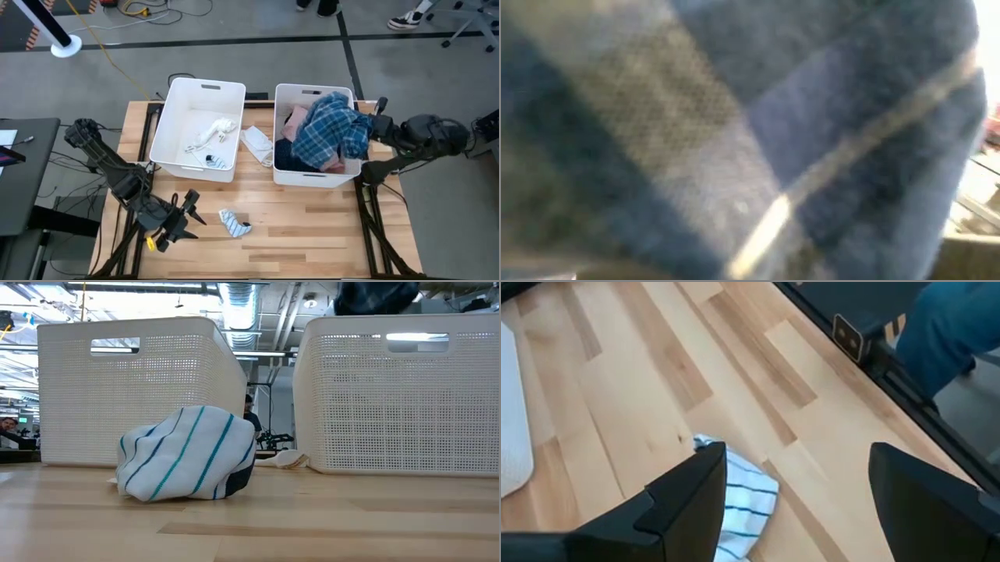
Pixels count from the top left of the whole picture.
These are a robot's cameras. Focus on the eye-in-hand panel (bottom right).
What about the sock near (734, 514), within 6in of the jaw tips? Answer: No.
